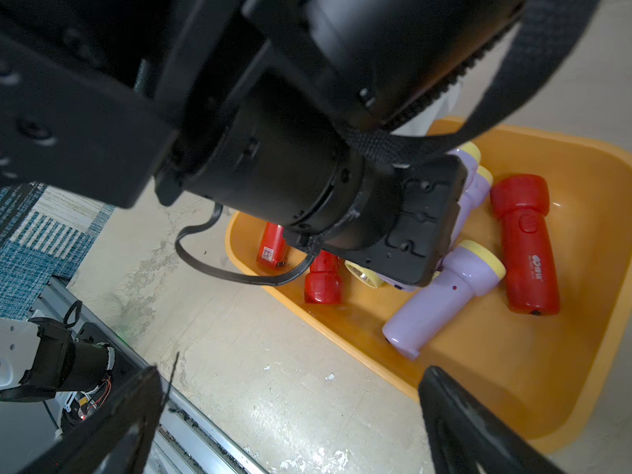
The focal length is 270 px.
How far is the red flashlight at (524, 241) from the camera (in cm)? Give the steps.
Actual span ≈ 12.5 cm
Opposite edges: (517, 175), (532, 314)
Span in pixels = √((532 - 517)² + (314 - 175)²) = 140 px
Distance = focal length · actual span / span in pixels = 270 · 12.5 / 140 = 24.1 cm
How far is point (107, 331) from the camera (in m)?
0.468
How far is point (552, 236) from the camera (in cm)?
27.0
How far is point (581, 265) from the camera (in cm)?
24.7
